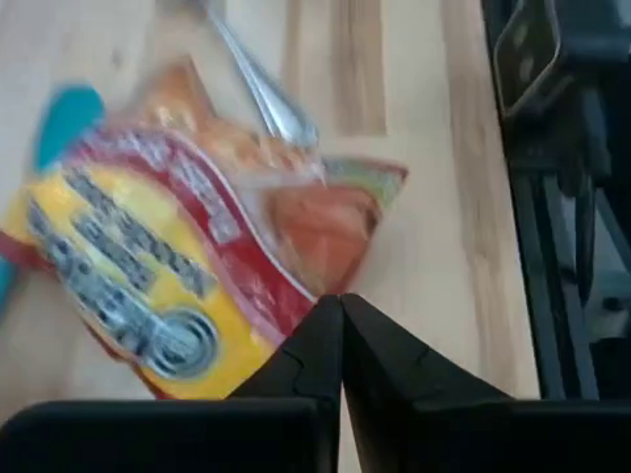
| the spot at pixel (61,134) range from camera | 20 cm |
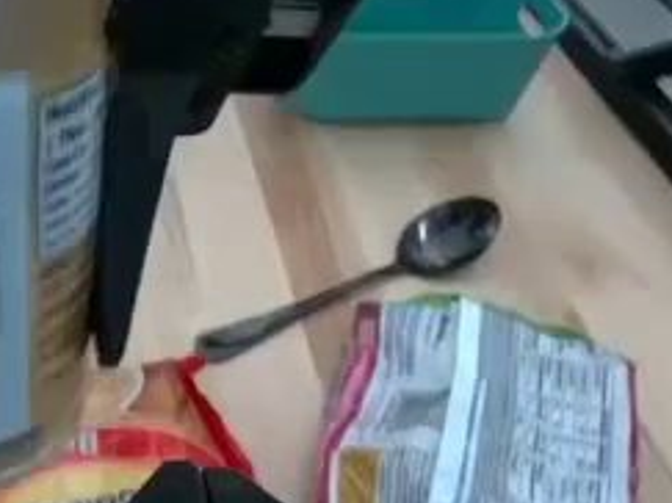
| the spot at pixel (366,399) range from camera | 36 cm |
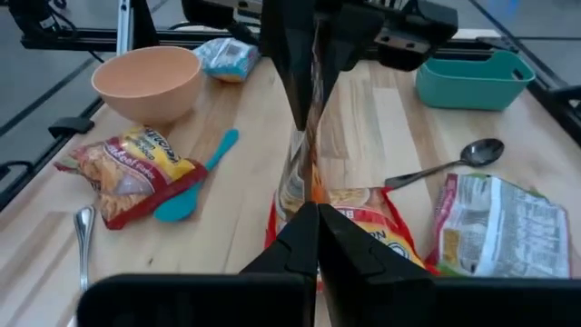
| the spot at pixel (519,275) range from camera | 24 cm |
